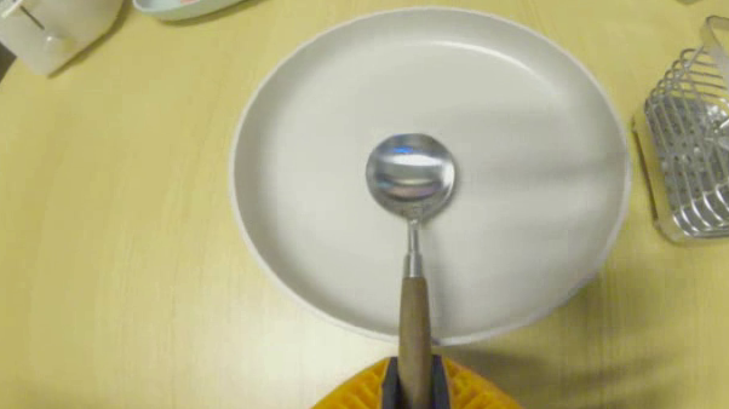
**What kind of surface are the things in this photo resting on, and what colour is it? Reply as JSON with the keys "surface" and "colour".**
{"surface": "table", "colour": "light yellow"}

**If you measured from the camera, would the yellow table located at (98, 274) or the spot located at (534, 274) be closer? Answer in a sentence.**
For the yellow table located at (98, 274) versus the spot located at (534, 274), closer to the camera is the spot located at (534, 274).

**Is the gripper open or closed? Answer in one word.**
Closed

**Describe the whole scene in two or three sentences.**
A spoon with a metal bowl and a brown handle is held over a large, round, pale plate on a light yellow table. A metal wire rack or basket stands at the right edge, and parts of a white object and a pale dish show at the top left. Something orange and ridged is visible at the bottom, around the handle of the spoon.

**Depth estimate for pixel (639, 358), please. Answer in a sentence.**
In camera coordinates, pixel (639, 358) has a depth of 15.3cm.

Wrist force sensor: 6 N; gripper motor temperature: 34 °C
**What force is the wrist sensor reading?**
The wrist force sensor reads 6 N.

